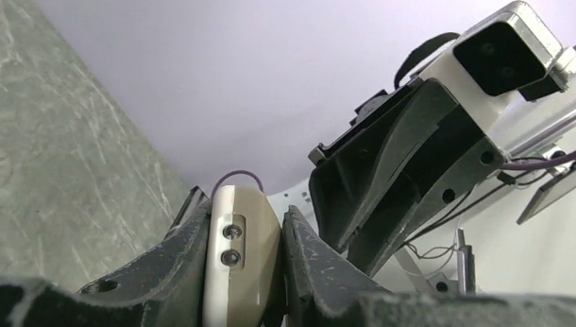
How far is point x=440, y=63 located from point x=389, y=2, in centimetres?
56.0 centimetres
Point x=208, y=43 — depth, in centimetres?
75.6 centimetres
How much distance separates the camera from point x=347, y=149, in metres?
0.260 metres
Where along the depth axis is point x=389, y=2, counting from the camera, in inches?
29.8 inches
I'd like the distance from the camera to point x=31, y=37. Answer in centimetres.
60.8 centimetres
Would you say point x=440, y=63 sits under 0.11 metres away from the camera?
No
